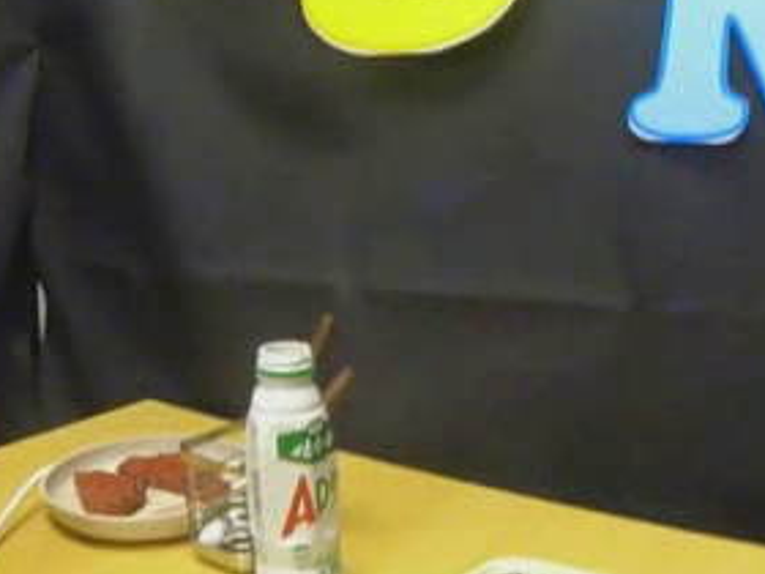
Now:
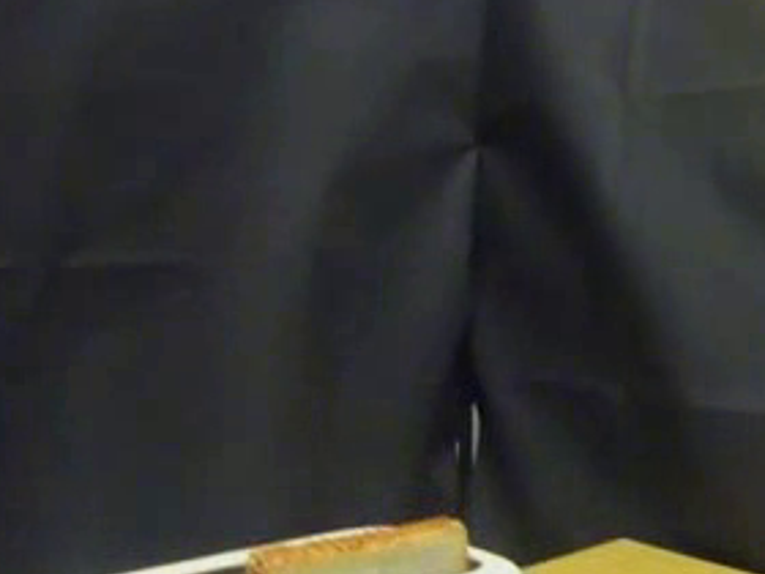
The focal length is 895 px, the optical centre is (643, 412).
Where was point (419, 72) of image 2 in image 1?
out of view
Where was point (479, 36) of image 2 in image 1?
out of view
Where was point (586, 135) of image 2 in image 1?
[117, 36]
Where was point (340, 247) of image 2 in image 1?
out of view
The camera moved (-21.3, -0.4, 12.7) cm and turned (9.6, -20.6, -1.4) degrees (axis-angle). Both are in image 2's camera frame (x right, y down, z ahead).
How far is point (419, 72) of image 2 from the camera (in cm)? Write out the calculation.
Match in image 1: out of view, so can't triangulate
Estimated depth ≈ 104.6 cm
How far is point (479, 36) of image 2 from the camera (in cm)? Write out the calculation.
Match in image 1: out of view, so can't triangulate
Estimated depth ≈ 110.6 cm
